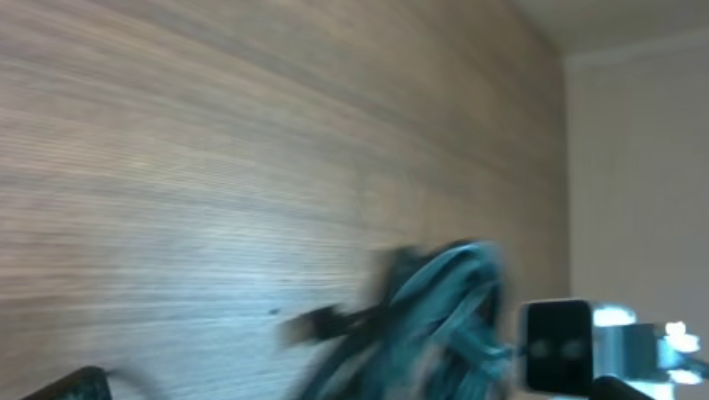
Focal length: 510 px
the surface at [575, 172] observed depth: 85 cm
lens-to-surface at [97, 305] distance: 26 cm
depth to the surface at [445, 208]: 53 cm
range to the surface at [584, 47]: 84 cm
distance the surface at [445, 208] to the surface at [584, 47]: 49 cm
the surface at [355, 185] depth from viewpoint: 42 cm
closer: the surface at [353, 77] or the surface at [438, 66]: The surface at [353, 77]
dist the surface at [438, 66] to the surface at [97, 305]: 41 cm
